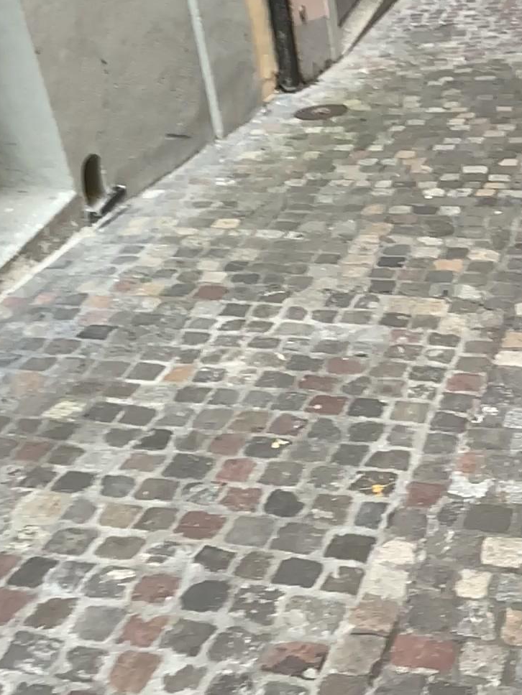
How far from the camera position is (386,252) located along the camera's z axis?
3.80m

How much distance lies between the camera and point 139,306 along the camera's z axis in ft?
11.8

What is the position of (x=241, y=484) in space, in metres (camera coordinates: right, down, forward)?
(-0.04, 0.31, 2.66)

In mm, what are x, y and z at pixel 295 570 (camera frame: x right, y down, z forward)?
(71, 450, 2365)

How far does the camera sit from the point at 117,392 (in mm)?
3107

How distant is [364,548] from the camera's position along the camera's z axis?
2407 mm

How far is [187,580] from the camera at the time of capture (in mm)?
2367

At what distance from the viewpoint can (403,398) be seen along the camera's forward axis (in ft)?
9.64

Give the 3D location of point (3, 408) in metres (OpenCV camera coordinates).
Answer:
(-0.67, 0.16, 3.09)

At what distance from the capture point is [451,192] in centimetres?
428

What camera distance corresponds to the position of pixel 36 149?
13.3 feet

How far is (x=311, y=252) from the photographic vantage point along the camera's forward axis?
12.7ft
